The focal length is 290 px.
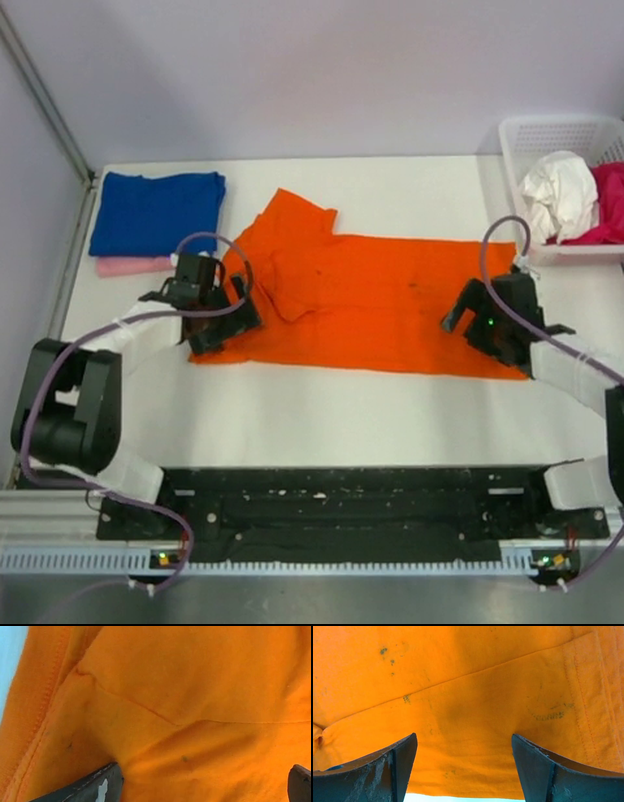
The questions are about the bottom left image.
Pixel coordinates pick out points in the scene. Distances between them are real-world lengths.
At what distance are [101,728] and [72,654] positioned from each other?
0.035m

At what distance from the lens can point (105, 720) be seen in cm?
14.0

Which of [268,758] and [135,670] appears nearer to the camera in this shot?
[135,670]

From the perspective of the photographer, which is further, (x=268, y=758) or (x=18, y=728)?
(x=268, y=758)

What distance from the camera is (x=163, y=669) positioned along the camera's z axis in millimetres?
139

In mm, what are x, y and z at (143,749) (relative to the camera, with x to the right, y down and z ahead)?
(-5, 18, 148)

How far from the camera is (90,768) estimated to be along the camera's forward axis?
0.144m

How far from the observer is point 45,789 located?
0.137 m

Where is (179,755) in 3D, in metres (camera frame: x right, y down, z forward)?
(0.013, 0.022, 0.153)

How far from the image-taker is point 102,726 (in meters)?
0.140

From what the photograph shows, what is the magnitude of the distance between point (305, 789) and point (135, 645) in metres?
0.097

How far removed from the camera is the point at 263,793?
0.558 ft

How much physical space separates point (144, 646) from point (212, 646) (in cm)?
3.3

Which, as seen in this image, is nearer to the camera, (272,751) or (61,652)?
(61,652)

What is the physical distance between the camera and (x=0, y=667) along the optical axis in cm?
12.8

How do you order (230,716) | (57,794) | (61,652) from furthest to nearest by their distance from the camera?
(230,716)
(61,652)
(57,794)

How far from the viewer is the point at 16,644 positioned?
126mm

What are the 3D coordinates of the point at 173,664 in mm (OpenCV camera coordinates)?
(9, -23, 139)

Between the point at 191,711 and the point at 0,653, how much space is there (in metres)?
0.085

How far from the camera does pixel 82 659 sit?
131 mm

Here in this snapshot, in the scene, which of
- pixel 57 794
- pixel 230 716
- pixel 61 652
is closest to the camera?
pixel 57 794

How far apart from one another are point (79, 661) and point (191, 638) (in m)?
0.051

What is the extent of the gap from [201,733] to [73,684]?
67mm
